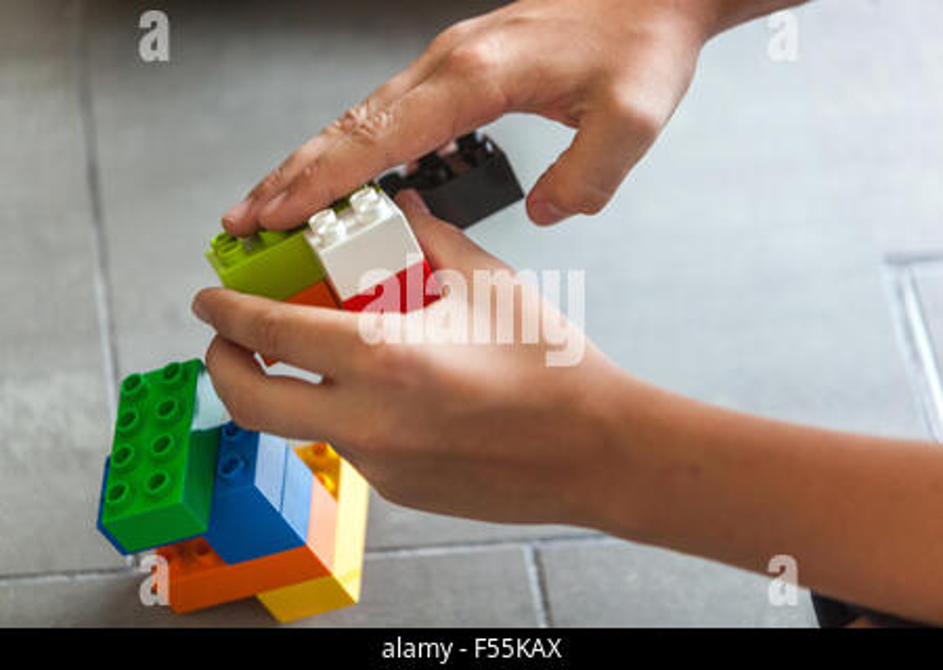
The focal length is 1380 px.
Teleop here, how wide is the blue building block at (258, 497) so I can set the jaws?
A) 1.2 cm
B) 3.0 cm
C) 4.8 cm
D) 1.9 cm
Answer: B
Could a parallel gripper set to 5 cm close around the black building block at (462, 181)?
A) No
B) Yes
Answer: B
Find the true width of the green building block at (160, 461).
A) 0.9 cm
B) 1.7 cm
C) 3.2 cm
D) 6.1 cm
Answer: C
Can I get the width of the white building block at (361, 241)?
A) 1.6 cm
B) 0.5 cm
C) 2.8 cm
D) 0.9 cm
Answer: C
